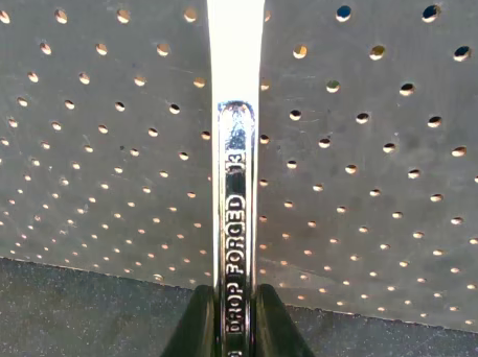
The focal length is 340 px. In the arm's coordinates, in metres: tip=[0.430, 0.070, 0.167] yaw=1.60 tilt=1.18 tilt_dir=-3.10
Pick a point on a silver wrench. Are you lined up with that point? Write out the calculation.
Silver wrench: pixel (234, 182)
Where the gripper would land if lowered vertically: (225, 307)
Gap right in the image ≈ 0.004 m
Gap up in the image ≈ 0.018 m
Image right, in the arm's axes = (cos(yaw), sin(yaw)) = (cos(1.60), sin(1.60)) = (-0.029, 1.000)
Image up, in the arm's axes = (-sin(yaw), cos(yaw)) = (-1.000, -0.029)
Move = gap right × image right + gap up × image up = 0.004 × (-0.029, 1.000) + 0.018 × (-1.000, -0.029) = (-0.018, 0.003) m
Goal = tip + move = (0.430, 0.070) + (-0.018, 0.003) = (0.412, 0.073) m
Length of the move = √((-0.018)² + 0.003²) = 0.018 m
Lined up (within 0.02 m)? 0.018 < 0.02, so yes
